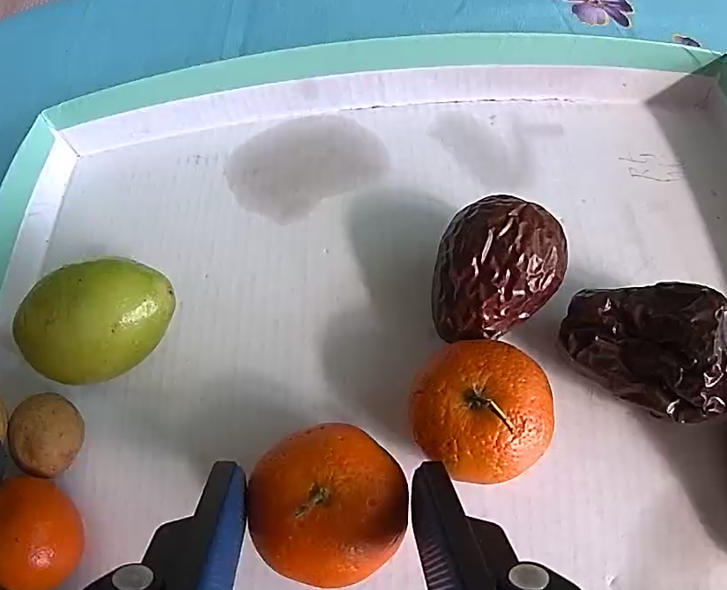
From this vantage point, how far off is the tray at x=2, y=225?
1. 34.1 centimeters 2. 17.4 centimeters
=> 2
Along the viewing direction, how far away is the spot at x=608, y=30?
1. 45.9 centimeters 2. 22.4 centimeters
=> 2
Find the distance between the orange at x=327, y=505 and the camera.
1. 3.1 centimeters 2. 1.6 centimeters 3. 5.7 centimeters 4. 10.7 centimeters
=> 4
How much distance separates the camera from the spot at x=109, y=578?
1. 7.0 centimeters 2. 4.3 centimeters
=> 1
